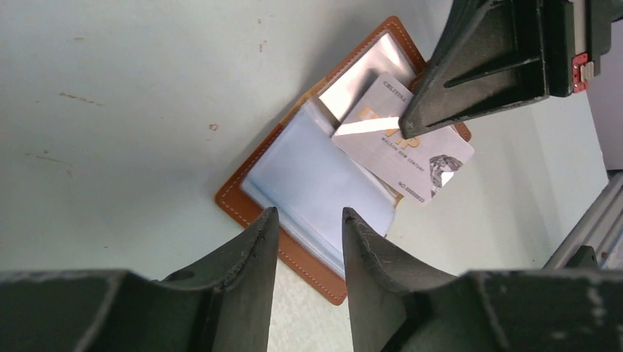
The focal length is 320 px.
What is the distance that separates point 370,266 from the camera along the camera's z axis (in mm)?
80

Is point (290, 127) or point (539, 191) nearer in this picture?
point (290, 127)

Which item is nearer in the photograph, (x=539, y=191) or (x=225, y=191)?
(x=225, y=191)

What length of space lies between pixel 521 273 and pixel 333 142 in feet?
0.543

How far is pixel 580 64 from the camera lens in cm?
16.1

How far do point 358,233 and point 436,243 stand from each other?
6.73 inches

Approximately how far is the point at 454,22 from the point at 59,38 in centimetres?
20.0

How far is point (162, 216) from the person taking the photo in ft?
0.492

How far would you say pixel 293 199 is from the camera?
0.180m

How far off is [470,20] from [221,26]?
135 mm

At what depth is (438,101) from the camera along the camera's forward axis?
188 millimetres

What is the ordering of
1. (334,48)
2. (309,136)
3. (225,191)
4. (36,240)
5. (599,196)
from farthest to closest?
(599,196), (334,48), (309,136), (225,191), (36,240)

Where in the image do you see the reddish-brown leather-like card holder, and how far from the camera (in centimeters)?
[250,204], 17.0 centimeters

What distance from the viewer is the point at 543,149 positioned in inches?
14.28

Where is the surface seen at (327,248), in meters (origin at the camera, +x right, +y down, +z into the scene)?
(0.008, 0.042, 0.186)

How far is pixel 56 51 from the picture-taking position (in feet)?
0.437

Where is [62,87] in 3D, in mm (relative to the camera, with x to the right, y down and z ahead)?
(-107, -38, 133)

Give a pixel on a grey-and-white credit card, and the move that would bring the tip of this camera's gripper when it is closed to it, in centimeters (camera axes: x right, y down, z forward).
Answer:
(422, 158), offset (7.3, -3.0, 5.6)

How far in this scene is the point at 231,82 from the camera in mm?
173
